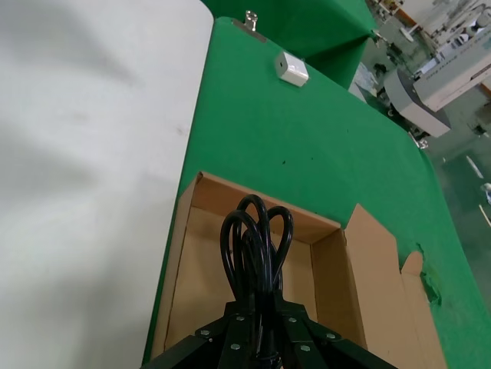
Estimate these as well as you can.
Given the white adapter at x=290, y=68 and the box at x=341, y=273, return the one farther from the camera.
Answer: I'd go with the white adapter.
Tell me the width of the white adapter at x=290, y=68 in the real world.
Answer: Somewhere near 6.6 cm.
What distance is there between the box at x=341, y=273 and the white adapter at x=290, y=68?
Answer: Looks like 36.1 cm.
